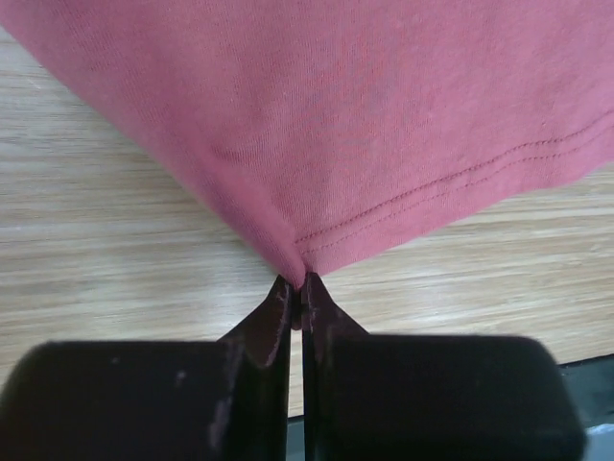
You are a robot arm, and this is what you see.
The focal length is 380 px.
the point at (33, 70) depth (from camera) (millimeters) ... 91
the point at (280, 270) depth (from camera) (millimeters) ... 142
closest between the point at (207, 145) and the point at (72, 338) ... point at (207, 145)
the point at (3, 273) depth (millimeters) ... 120
the point at (521, 139) distance from viewpoint (millimeters) ... 141
camera range to the point at (578, 151) (millimeters) ... 149
